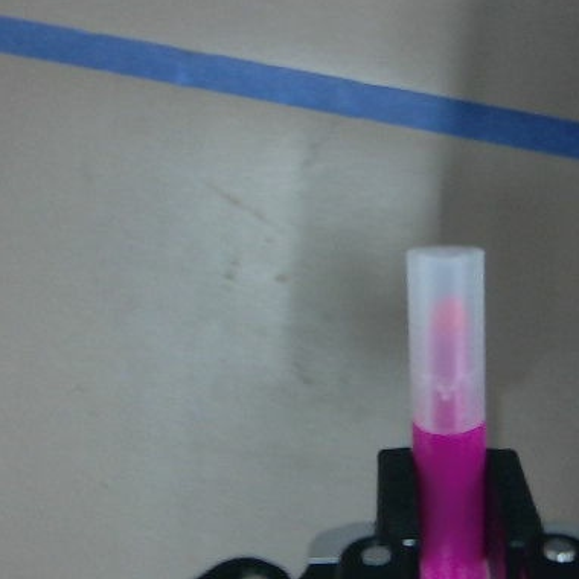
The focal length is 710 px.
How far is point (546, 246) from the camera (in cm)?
18.8
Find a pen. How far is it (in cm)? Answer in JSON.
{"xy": [444, 275], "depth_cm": 13.9}
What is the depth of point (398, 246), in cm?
18.9
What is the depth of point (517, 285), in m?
0.190
